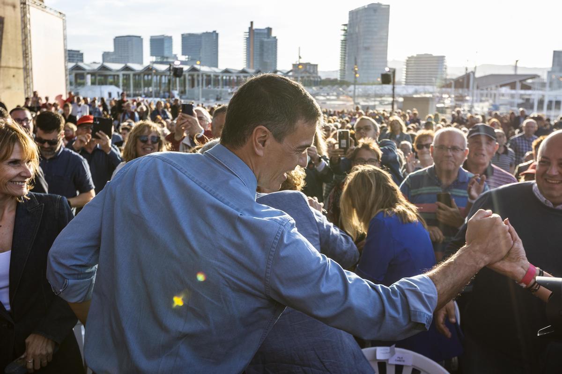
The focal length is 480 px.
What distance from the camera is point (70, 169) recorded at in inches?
180

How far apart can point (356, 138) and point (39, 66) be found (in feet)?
59.3

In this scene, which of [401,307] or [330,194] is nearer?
[401,307]

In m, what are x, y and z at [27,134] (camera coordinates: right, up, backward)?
(-1.44, 0.30, -2.75)

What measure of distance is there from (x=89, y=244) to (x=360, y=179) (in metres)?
2.15

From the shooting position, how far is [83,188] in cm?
464

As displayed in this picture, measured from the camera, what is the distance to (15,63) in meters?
18.8

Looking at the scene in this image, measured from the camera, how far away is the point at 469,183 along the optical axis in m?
4.43

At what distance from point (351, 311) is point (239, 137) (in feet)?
2.19

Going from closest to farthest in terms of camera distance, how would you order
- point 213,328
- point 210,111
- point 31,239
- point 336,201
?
point 213,328
point 31,239
point 336,201
point 210,111

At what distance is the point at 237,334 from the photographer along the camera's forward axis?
5.01 feet

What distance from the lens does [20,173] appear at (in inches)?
101

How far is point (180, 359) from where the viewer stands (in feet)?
4.97

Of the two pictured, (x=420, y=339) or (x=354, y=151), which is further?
(x=354, y=151)

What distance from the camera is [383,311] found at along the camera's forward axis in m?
1.48

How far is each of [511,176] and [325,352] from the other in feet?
13.4

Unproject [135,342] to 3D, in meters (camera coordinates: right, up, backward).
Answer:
(-0.47, -0.50, -1.56)

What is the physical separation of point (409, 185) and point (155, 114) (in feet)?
48.1

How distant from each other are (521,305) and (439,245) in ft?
4.70

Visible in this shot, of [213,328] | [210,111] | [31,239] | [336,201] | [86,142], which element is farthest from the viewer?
[210,111]

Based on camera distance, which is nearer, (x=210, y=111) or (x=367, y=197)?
(x=367, y=197)

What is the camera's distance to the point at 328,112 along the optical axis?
25.8m

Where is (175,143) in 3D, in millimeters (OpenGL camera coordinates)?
(-1472, 606, -6773)
